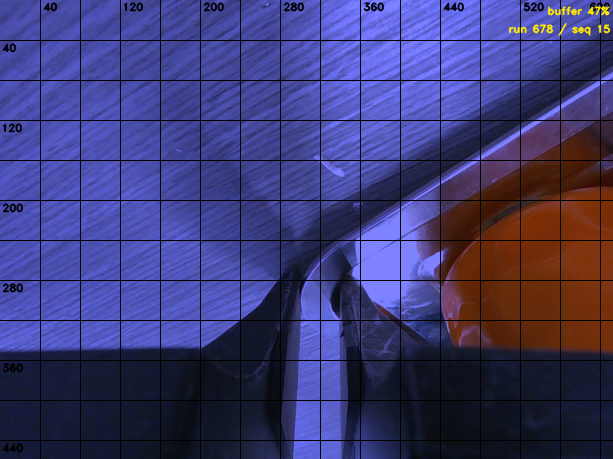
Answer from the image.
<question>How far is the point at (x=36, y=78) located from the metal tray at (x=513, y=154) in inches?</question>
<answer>4.7 in</answer>
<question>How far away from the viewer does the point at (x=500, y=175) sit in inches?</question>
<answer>4.6 in</answer>
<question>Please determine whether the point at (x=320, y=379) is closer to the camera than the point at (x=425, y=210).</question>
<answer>no</answer>
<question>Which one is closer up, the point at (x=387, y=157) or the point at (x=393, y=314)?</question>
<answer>the point at (x=387, y=157)</answer>
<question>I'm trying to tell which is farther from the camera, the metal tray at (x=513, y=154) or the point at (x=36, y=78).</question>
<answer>the metal tray at (x=513, y=154)</answer>
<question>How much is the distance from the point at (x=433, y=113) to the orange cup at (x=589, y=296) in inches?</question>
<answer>2.3 in</answer>
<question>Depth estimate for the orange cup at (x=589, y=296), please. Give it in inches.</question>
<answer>3.8 in</answer>
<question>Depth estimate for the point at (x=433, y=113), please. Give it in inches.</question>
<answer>4.2 in</answer>
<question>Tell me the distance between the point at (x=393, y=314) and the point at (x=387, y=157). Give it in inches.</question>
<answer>2.8 in</answer>
